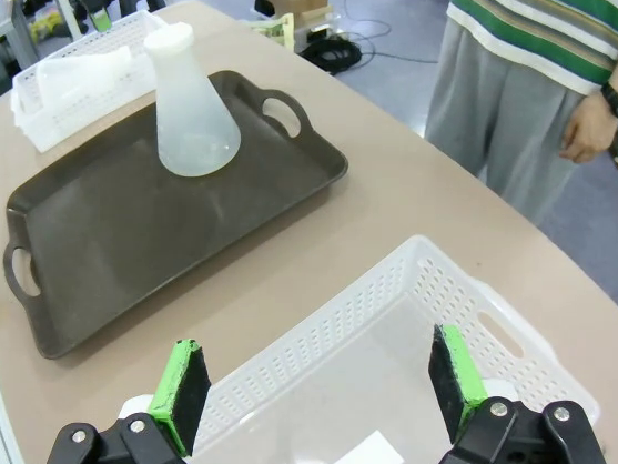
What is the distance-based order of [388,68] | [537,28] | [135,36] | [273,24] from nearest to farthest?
[537,28] → [135,36] → [273,24] → [388,68]

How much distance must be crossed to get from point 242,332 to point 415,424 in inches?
6.91

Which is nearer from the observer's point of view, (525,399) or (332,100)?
(525,399)

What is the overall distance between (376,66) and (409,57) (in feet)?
0.793

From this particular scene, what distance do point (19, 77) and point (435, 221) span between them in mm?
731

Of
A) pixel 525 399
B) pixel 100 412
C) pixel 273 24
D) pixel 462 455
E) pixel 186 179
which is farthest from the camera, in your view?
pixel 273 24

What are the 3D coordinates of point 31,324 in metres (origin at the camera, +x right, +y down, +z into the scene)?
(-0.287, 0.092, 0.338)

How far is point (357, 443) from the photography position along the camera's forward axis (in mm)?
295

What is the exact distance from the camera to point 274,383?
1.030 ft

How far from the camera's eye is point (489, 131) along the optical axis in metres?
0.784

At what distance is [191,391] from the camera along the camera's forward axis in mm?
117

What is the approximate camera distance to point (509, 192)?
0.803 m

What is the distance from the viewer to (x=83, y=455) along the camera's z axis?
7.2 centimetres

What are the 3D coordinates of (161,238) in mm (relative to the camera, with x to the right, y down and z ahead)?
(-162, 6, 421)

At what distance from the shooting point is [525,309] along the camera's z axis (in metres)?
0.356

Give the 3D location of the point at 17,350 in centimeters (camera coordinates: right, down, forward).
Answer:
(-32.6, 12.8, 35.1)

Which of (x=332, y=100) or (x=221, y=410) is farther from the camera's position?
(x=332, y=100)

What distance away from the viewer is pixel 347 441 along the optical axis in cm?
29.7

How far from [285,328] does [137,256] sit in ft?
0.598

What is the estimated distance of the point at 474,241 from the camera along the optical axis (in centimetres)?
40.5

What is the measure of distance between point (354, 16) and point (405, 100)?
103.9 centimetres

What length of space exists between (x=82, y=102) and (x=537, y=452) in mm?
648

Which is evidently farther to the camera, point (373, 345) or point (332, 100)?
point (332, 100)
